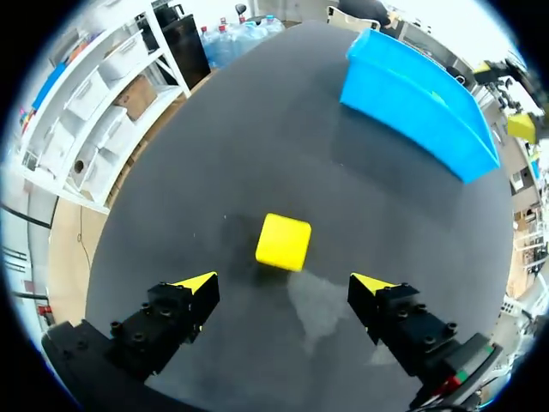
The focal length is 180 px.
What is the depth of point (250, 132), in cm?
17.1
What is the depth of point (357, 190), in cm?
15.6
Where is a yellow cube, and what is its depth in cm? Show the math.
Location: (283, 243)
Endpoints: (277, 267), (289, 218)
Size in pixels = √((289 − 277)² + (267 − 218)²) = 50 px
Physical size ≈ 3.3 cm
Depth = focal length × physical size / size in pixels = 180 × 3.3 / 50 = 11.9 cm
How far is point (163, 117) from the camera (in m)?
1.051
